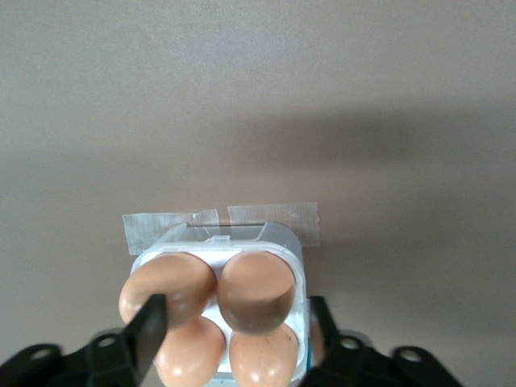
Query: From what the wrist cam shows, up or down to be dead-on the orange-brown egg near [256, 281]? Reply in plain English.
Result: In this camera frame, the fingers aim at the orange-brown egg near [256, 281] once they move up.
